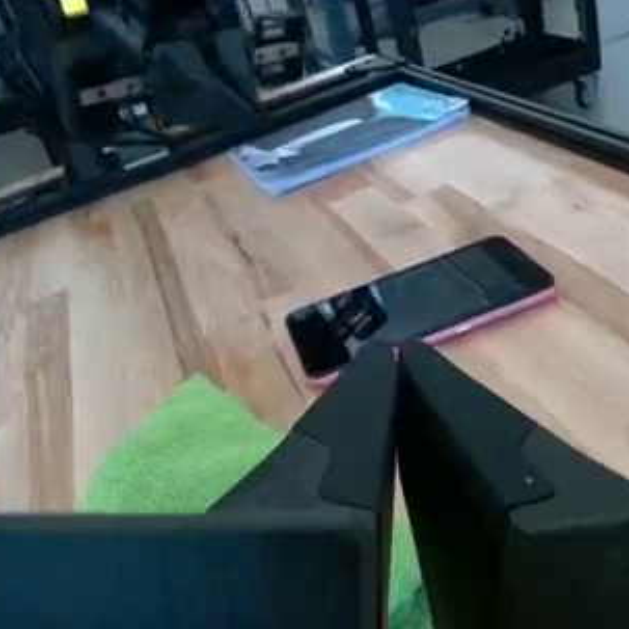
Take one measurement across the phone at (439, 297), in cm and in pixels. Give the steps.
Actual size: about 15.2 cm
Edge pixels: (298, 351), (535, 262)
Size in pixels = sqrt((535 - 298)^2 + (351 - 262)^2) = 253 px
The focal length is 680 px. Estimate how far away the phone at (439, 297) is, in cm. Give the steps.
Distance from the camera = focal length * actual size / size in pixels = 680 * 15.2 / 253 = 40.9 cm
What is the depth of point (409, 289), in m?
0.417
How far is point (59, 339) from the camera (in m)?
0.482
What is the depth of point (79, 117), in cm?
43.6
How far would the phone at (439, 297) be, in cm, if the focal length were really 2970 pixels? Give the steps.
Distance from the camera = focal length * actual size / size in pixels = 2970 * 15.2 / 253 = 178.4 cm
